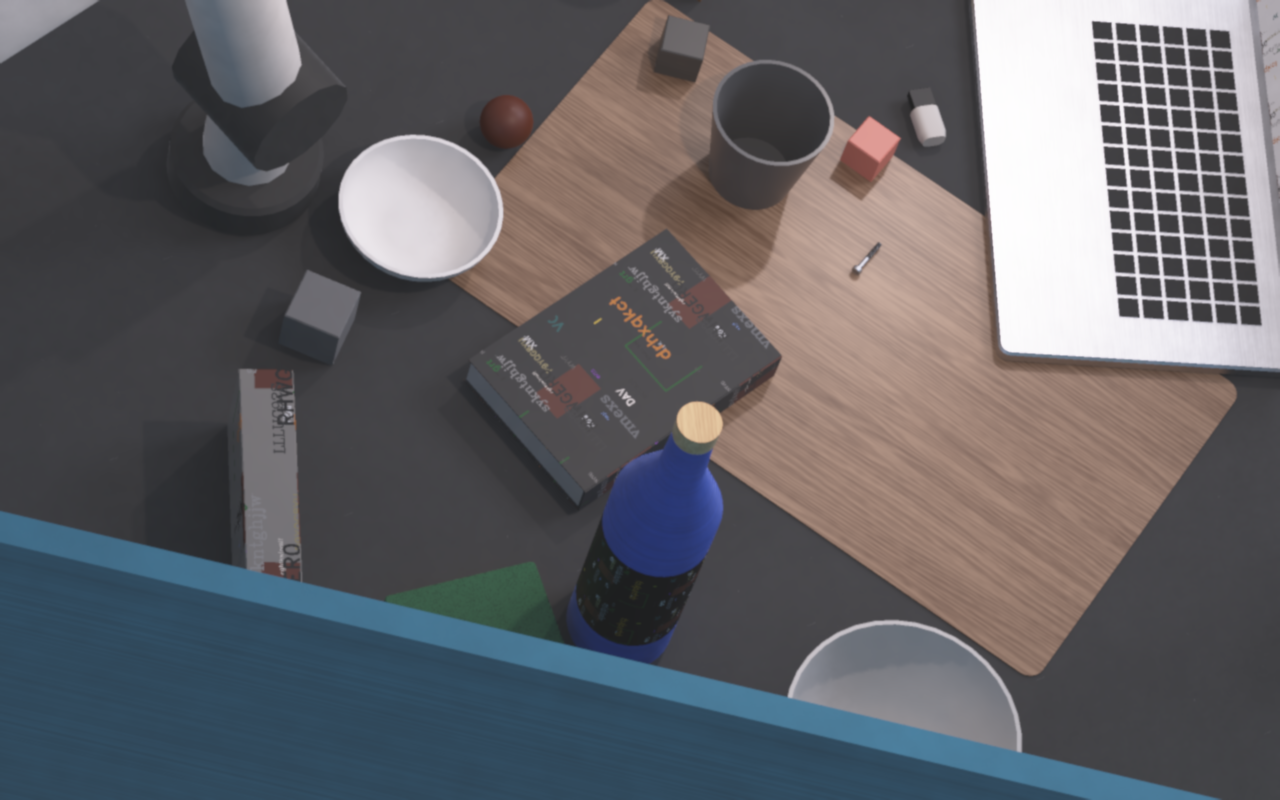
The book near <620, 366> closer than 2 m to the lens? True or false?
false
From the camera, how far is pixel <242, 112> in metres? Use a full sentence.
The distance from the camera to pixel <242, 112> comes out to 3.08 m.
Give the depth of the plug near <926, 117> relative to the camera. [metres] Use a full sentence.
The plug near <926, 117> is at a depth of 3.34 m.
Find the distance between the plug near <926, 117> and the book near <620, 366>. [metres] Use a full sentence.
The vector from the plug near <926, 117> to the book near <620, 366> has a length of 0.34 m.
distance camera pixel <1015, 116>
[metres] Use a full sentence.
Pixel <1015, 116> is at a depth of 3.36 m.
